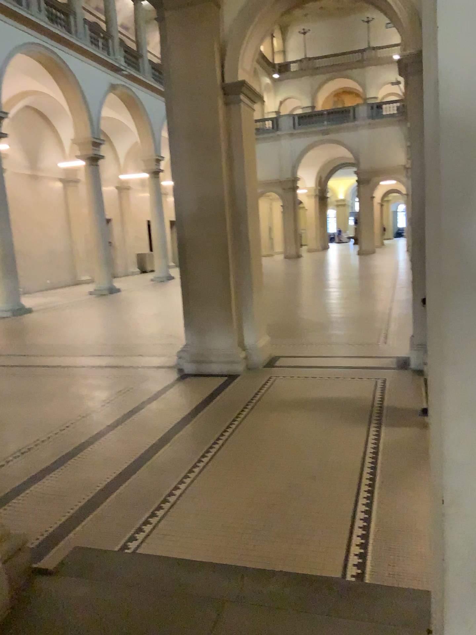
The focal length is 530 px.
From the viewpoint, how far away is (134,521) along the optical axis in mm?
2906

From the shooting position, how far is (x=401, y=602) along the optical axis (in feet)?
7.00

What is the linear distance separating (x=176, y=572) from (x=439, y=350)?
183cm

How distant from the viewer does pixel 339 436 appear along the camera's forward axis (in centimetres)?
386

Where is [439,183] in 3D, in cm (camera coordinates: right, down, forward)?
(41, -26, 108)

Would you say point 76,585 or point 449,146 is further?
point 76,585

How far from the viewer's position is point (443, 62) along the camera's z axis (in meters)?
0.98

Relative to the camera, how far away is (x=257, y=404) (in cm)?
477

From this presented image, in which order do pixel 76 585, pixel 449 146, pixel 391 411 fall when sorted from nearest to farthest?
pixel 449 146 → pixel 76 585 → pixel 391 411

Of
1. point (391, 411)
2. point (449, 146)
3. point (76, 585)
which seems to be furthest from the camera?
point (391, 411)

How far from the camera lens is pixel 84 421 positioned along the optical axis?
4.65 m

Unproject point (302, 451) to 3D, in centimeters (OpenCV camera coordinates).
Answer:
(46, 98, 366)

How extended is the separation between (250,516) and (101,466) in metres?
1.27

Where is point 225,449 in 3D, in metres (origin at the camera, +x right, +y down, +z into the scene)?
(-0.08, 1.00, 3.82)

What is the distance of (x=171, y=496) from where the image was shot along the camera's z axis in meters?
3.16

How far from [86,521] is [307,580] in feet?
4.27

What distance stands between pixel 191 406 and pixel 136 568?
2397mm

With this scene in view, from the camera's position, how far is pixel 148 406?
195 inches

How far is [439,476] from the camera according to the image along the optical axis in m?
1.21

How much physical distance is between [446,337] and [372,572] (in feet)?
5.52

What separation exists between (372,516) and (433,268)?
1.91 meters

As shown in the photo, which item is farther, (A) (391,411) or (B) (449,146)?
(A) (391,411)

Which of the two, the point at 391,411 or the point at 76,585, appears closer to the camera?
the point at 76,585
